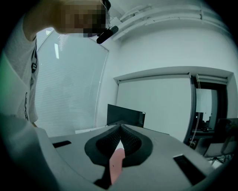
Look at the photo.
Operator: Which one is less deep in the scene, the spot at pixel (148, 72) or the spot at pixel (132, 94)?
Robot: the spot at pixel (148, 72)
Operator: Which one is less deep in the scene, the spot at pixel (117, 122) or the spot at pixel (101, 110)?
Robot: the spot at pixel (117, 122)
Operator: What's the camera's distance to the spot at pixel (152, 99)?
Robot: approx. 79.3 cm
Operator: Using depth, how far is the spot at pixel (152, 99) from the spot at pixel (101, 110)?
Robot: approx. 95.0 cm
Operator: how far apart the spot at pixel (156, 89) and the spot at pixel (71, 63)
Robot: approx. 139.3 cm
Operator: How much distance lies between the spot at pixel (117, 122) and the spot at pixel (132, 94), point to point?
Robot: approx. 56.2 cm
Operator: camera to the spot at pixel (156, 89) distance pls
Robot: approx. 77.4 cm
